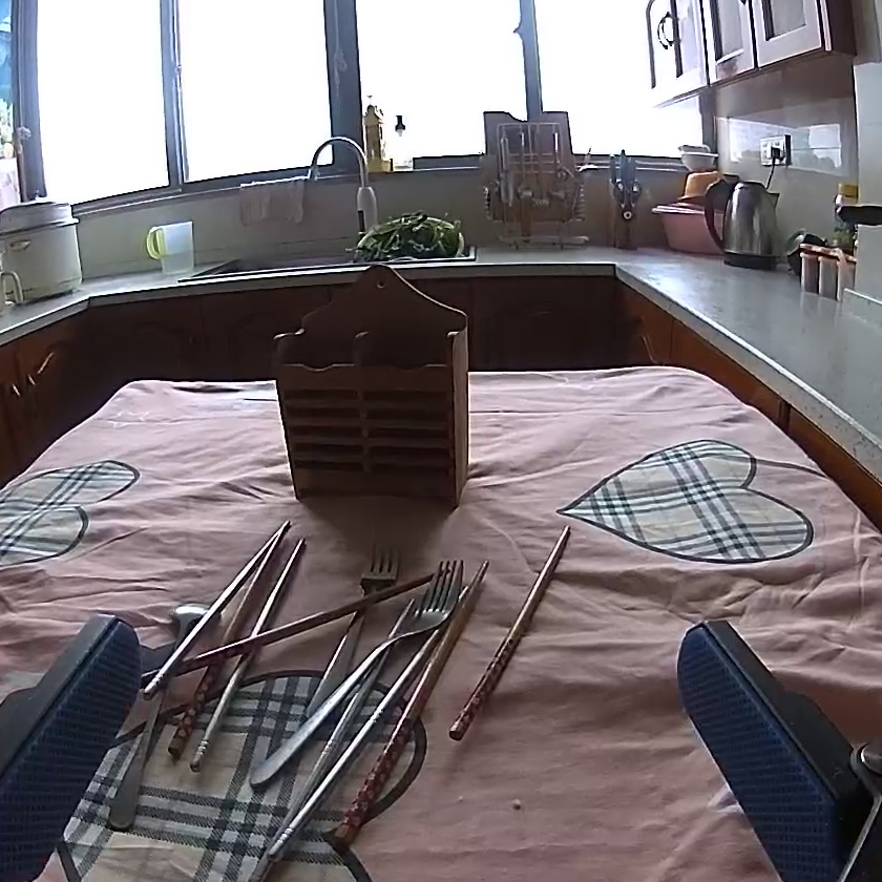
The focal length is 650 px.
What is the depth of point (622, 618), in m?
0.365
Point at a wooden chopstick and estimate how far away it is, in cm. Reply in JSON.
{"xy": [382, 768], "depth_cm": 27.3}
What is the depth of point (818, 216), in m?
1.329
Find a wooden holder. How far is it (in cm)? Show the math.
Location: (371, 383)
Endpoints: (371, 267), (371, 494)
Apparent span = 494 - 267 = 227 px
Real span ≈ 19.2 cm
Distance from the camera = focal length * real span / apparent span = 650 * 19.2 / 227 = 55.0 cm
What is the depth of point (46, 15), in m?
2.014
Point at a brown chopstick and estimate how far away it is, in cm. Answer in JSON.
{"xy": [365, 602], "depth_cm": 39.3}
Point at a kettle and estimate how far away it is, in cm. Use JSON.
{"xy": [744, 204], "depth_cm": 141.8}
